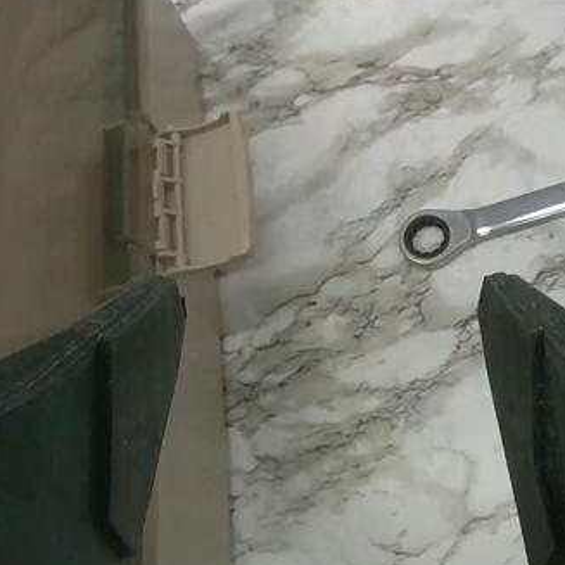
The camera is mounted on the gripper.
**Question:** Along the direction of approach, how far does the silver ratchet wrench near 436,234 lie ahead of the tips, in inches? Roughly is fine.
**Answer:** approx. 7 in

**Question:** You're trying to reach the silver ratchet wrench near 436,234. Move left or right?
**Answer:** right

